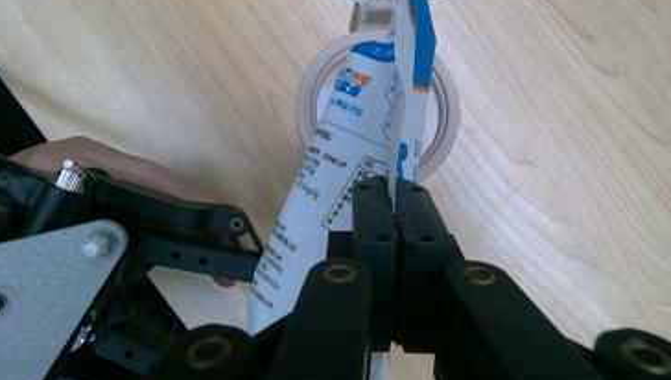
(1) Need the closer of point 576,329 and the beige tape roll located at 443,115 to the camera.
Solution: the beige tape roll located at 443,115
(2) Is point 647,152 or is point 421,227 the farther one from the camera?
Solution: point 647,152
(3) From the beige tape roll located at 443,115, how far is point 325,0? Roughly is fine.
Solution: approximately 15 centimetres
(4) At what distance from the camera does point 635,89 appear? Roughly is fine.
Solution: approximately 29 centimetres
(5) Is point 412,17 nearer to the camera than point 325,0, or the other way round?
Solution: point 412,17
